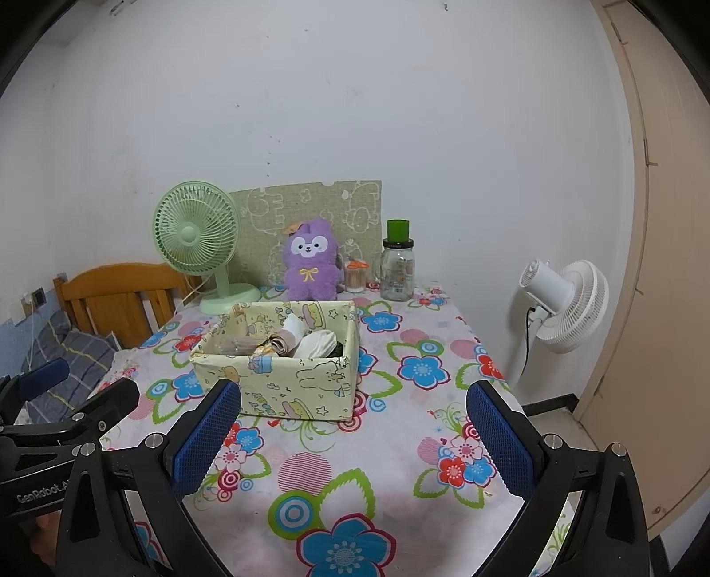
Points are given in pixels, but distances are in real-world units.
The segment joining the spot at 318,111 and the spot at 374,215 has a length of 0.333 m.
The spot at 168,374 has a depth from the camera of 0.395 m.
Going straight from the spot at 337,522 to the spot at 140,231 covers 0.969 m.
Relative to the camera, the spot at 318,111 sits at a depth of 0.587 m.
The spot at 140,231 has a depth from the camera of 0.694 m.
